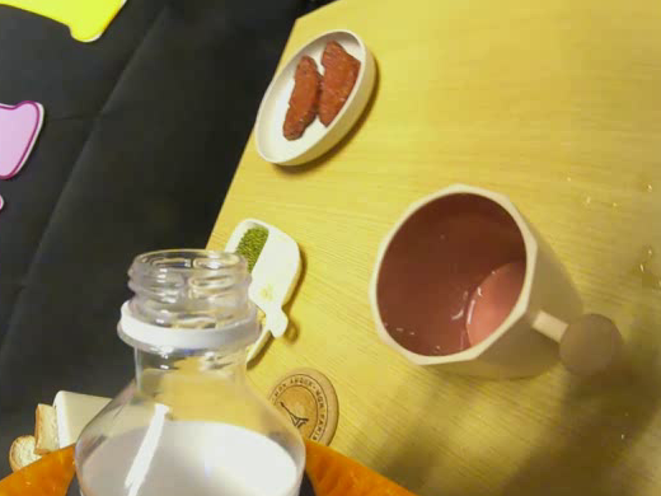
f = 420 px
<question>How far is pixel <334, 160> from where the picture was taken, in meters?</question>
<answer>Looks like 0.440 m.</answer>
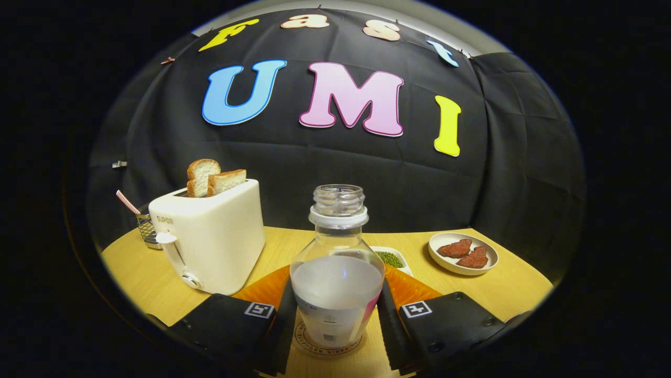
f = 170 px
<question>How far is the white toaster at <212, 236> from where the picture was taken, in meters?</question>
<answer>Looks like 0.140 m.</answer>
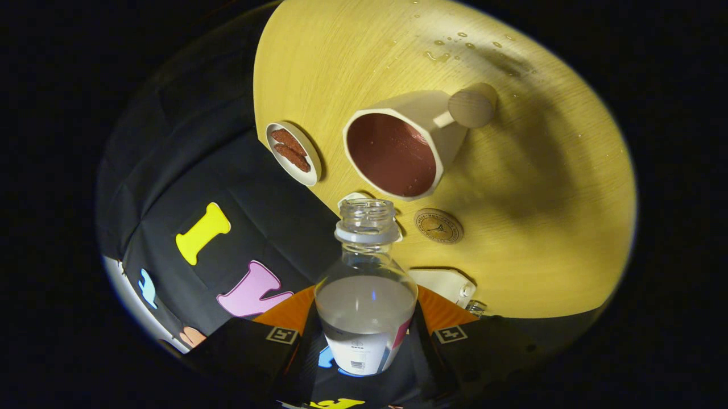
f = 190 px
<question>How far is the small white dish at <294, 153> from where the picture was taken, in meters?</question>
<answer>Looks like 0.397 m.</answer>
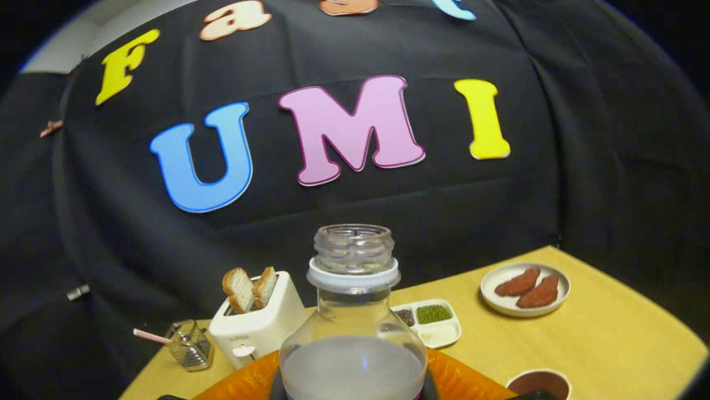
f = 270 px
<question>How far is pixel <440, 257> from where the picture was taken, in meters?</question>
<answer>Looks like 0.726 m.</answer>
